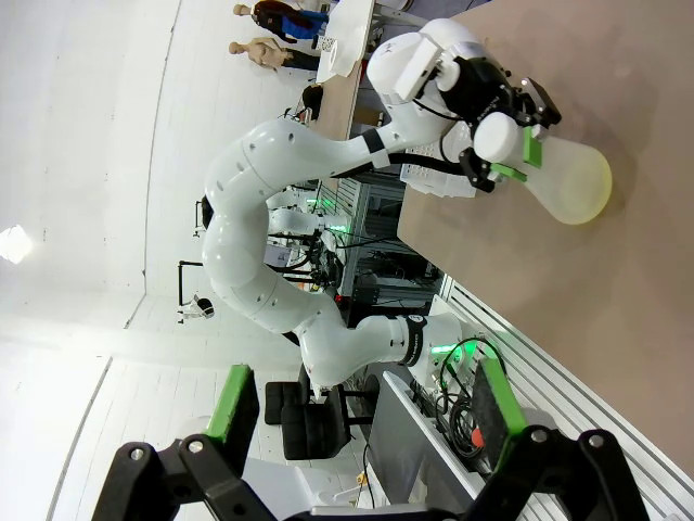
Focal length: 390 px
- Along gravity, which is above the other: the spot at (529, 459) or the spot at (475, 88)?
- the spot at (529, 459)
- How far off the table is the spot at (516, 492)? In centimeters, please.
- around 36.9 centimetres
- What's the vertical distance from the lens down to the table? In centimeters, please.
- around 43.3 centimetres
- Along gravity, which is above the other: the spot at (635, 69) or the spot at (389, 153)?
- the spot at (389, 153)
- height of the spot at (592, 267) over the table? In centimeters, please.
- around 0.0 centimetres
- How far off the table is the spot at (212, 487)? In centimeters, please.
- around 43.5 centimetres
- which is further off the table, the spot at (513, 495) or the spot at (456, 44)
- the spot at (513, 495)
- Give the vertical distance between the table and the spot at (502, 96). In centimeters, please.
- around 16.5 centimetres
